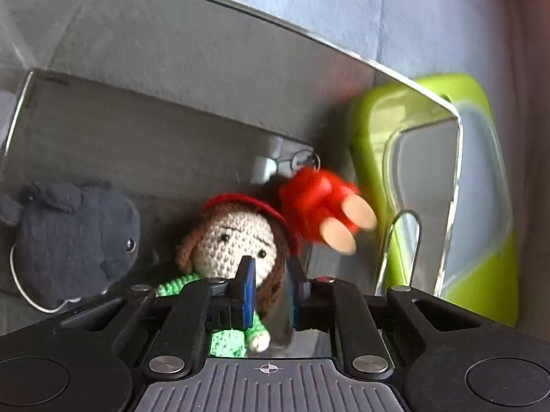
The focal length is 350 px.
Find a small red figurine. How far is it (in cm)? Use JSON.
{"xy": [325, 208], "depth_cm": 24.8}
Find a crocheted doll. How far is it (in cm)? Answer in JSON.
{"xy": [237, 227], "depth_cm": 23.9}
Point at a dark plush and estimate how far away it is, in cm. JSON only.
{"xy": [76, 237], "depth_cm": 19.3}
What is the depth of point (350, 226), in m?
0.245
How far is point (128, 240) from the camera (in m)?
0.214
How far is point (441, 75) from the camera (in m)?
0.363
